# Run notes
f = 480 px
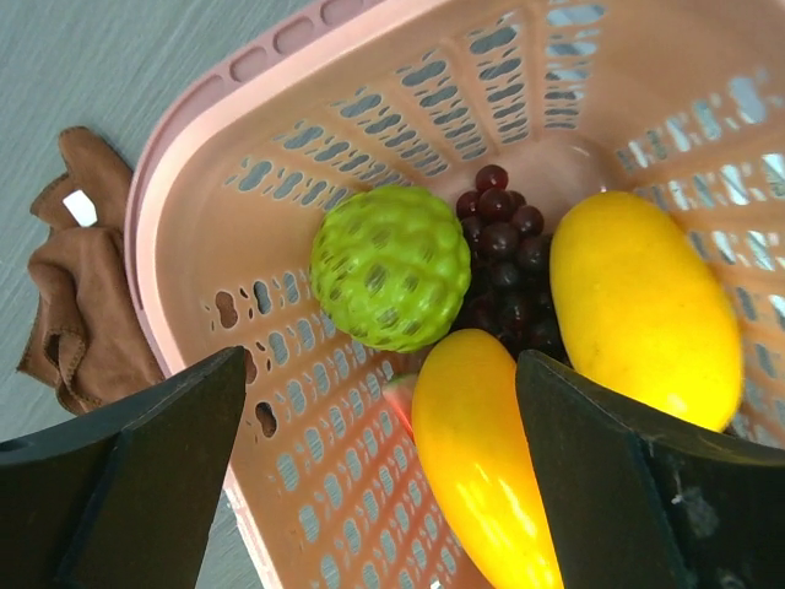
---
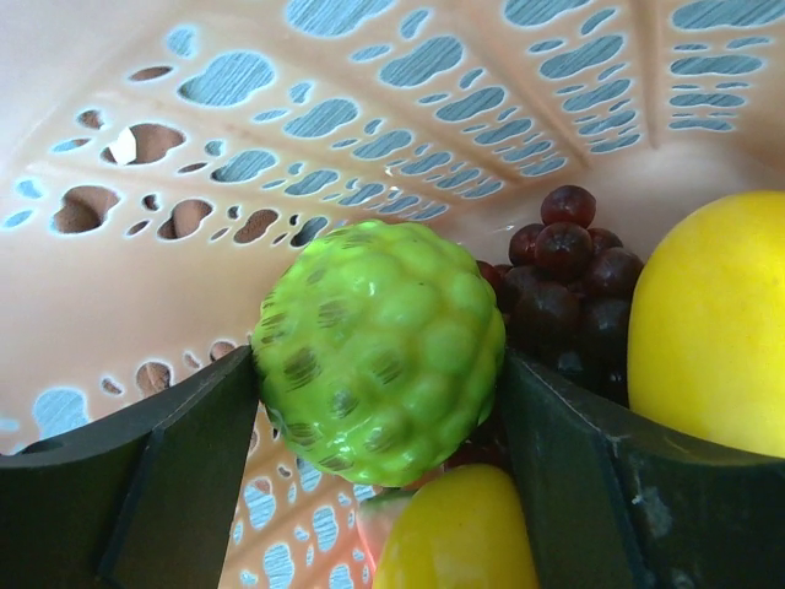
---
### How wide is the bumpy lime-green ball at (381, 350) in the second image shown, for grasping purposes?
~7.0 centimeters

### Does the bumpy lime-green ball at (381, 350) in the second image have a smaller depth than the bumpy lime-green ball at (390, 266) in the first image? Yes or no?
yes

